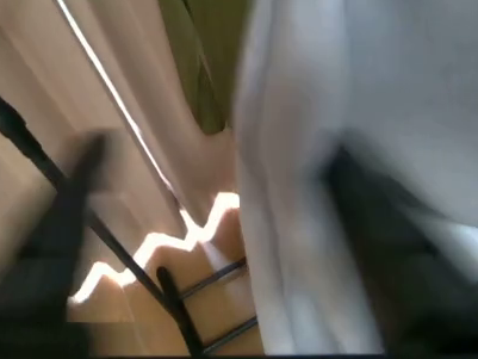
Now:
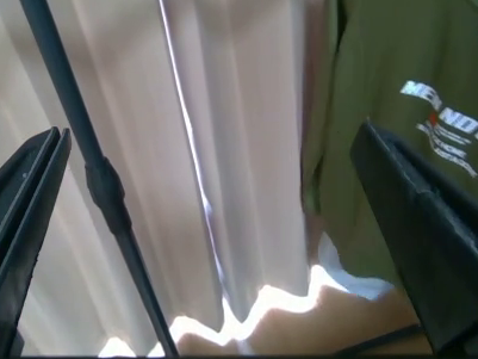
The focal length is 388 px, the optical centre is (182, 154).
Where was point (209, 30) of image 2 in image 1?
out of view
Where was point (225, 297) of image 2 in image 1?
[183, 210]
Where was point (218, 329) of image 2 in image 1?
[183, 237]
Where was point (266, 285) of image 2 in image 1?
[220, 193]
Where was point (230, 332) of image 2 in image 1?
[194, 237]
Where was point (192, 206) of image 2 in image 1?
[124, 133]
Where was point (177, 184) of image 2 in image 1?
[104, 116]
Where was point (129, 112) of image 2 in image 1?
[39, 60]
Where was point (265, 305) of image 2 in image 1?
[221, 209]
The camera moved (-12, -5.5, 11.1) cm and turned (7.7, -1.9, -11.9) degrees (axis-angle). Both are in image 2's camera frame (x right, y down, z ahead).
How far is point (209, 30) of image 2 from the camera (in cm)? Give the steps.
Match in image 1: out of view, so can't triangulate
Depth by eye: about 55.8 cm
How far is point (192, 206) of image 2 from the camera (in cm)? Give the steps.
Match in image 1: (124, 133)
Lens distortion: small
Corrected for the turn = (124, 133) rotated by (-7.7, 1.9, 11.9) degrees = (137, 175)
Shift in x = 137 - 192 = -55 px
Pixels from centre = 137 - 182 = -45 px
Depth = (focal length * move right - pixels from centre * move ahead) / shift = (388 * (-12) - (-45) * 11.1) / (-55) = (-4656 - (-499.5)) / (-55) = -4156.5 / (-55) = 75.6 cm
